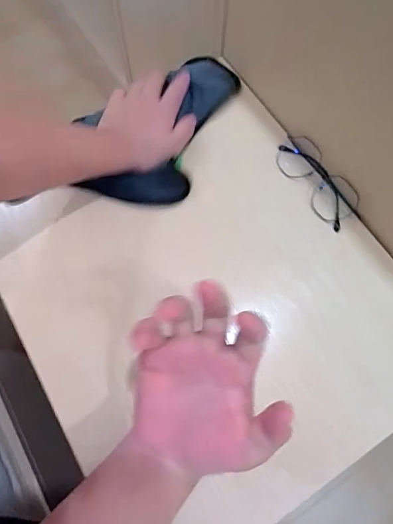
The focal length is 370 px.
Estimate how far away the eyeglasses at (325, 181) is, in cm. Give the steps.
Endpoints: (289, 134), (360, 220)
Actual span ≈ 13.6 cm
Apparent span = √((360 - 289)² + (220 - 134)²) = 112 px
Depth = focal length × actual span / apparent span = 370 × 13.6 / 112 = 44.9 cm
